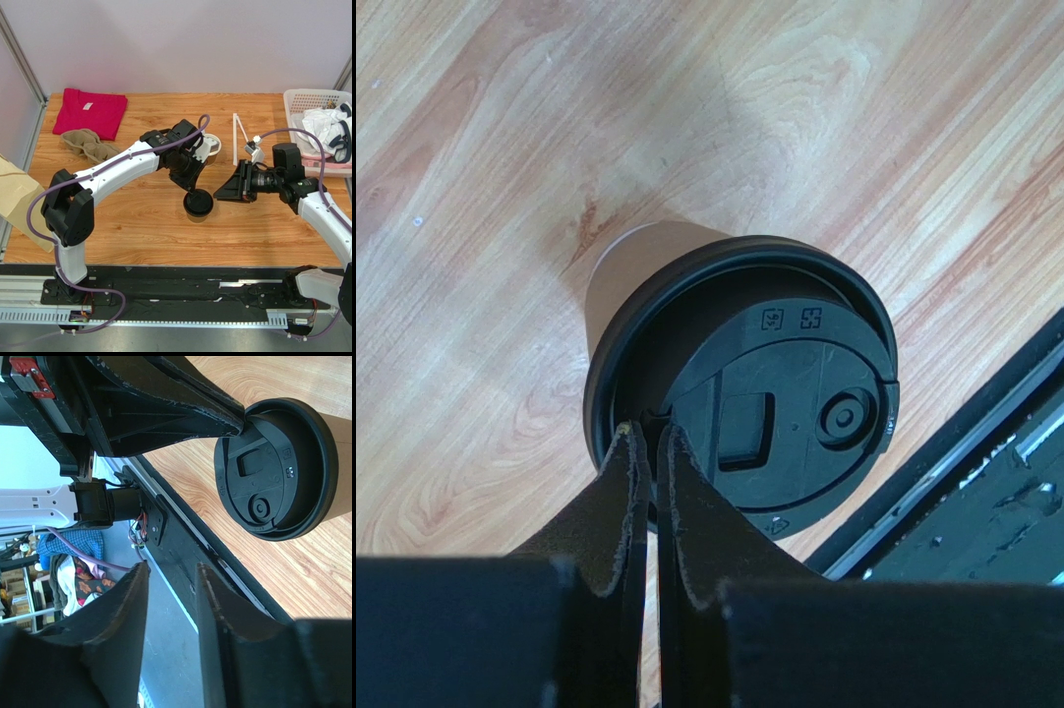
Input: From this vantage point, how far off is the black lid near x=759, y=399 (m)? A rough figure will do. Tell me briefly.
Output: The black lid near x=759, y=399 sits about 0.16 meters away.
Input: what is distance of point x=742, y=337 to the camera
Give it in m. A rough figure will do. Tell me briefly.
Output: About 0.15 meters from the camera.
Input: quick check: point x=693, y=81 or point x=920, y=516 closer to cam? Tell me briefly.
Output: Point x=693, y=81, it seems.
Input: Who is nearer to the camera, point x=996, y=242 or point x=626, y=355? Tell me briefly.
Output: The nearer one is point x=626, y=355.
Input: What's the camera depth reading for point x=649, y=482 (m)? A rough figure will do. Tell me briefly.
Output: Roughly 0.11 meters from the viewpoint.
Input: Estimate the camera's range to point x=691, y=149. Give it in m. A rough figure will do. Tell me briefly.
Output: I'd estimate 0.24 meters.
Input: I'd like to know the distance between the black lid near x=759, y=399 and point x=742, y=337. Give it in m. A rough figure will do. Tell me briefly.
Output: Roughly 0.02 meters.
